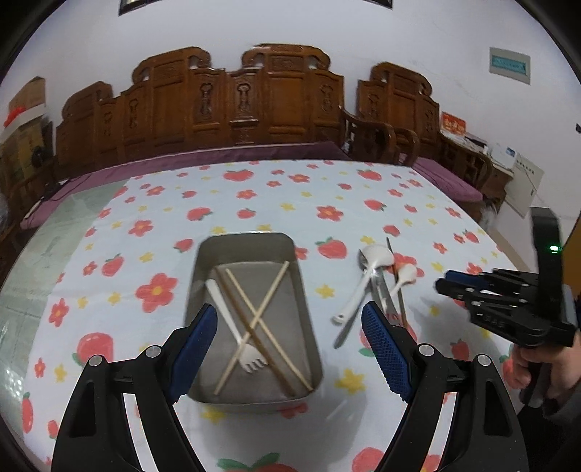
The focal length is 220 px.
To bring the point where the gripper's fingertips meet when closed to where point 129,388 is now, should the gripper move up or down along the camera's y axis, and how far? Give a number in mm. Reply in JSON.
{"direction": "down", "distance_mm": 19}

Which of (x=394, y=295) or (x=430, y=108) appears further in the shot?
(x=430, y=108)

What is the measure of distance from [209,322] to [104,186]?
0.785 metres

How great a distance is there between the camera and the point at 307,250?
1.161 ft

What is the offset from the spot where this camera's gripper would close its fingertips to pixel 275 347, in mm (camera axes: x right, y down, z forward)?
(-16, 76, 97)

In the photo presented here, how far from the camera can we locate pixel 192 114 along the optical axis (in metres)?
1.035

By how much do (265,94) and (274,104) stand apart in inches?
3.06

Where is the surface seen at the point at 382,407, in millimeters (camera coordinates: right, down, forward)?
(96, 167, 174)

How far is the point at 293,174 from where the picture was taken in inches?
22.71

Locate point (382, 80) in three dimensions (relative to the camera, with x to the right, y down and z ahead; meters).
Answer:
(0.620, -1.116, 1.087)

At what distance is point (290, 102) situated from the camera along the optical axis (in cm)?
109.7

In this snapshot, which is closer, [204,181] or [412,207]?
[412,207]

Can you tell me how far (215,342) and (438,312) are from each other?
0.304 meters

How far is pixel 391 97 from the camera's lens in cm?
112.7

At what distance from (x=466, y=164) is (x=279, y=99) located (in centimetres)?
125.3

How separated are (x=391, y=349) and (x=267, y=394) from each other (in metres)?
0.164

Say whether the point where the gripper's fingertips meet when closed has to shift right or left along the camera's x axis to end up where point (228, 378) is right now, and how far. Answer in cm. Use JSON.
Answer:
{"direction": "left", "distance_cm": 6.4}

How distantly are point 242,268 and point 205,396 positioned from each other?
0.183 meters

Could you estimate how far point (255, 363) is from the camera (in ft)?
0.691

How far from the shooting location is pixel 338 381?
0.656 ft

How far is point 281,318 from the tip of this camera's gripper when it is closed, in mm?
136

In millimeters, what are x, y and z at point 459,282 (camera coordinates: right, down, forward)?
(187, 39, 192)

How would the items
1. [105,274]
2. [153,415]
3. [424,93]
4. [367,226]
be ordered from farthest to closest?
[424,93], [367,226], [105,274], [153,415]

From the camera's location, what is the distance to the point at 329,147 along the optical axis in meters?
1.156

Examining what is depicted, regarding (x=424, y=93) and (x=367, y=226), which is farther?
(x=424, y=93)

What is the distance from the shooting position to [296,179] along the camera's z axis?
21.89 inches

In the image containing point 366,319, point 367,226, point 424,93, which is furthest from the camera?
point 424,93
